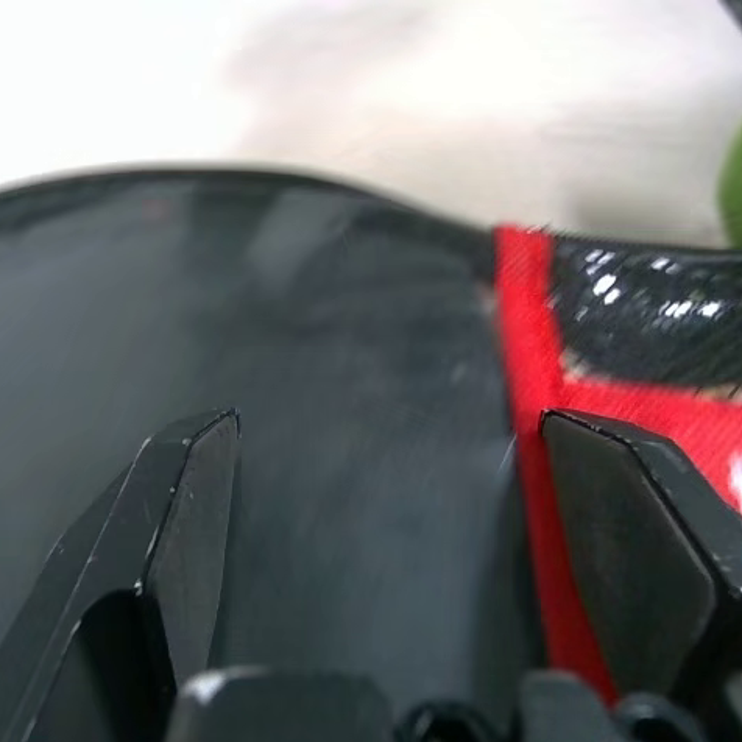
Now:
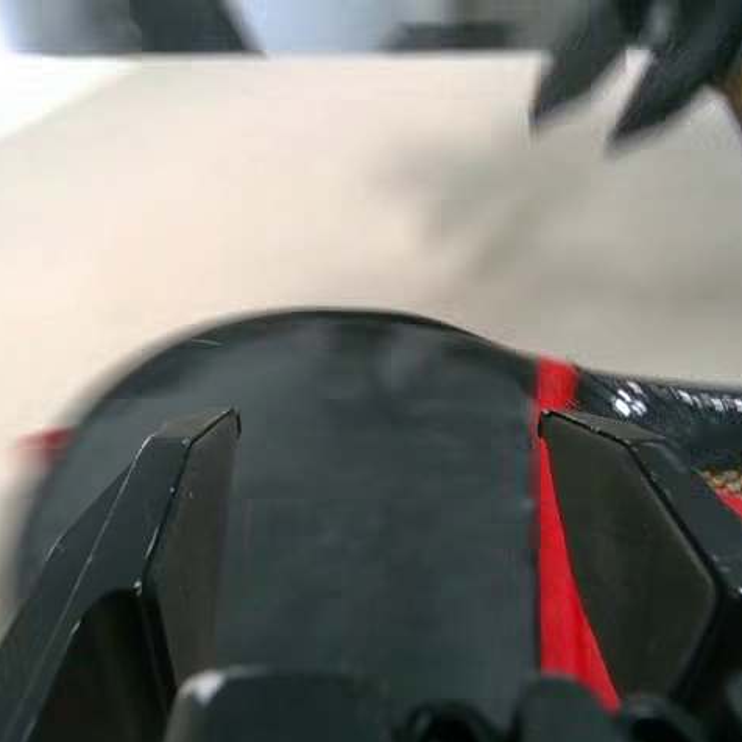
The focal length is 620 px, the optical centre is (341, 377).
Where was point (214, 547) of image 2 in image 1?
on the gripper
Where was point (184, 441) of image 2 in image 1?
on the gripper
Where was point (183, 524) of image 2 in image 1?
on the gripper
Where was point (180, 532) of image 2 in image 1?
on the gripper
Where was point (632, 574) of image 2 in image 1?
on the gripper
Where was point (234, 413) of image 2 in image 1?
on the gripper
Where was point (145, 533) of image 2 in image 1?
on the gripper
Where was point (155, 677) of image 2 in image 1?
on the gripper
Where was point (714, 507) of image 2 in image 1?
on the gripper
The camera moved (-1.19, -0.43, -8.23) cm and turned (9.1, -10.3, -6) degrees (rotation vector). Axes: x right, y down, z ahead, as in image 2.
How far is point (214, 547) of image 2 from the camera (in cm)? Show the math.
In image 1: it moves with the camera, so can't triangulate
Estimated depth ≈ 8.2 cm
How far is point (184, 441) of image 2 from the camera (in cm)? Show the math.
In image 1: it moves with the camera, so can't triangulate
Estimated depth ≈ 7.9 cm
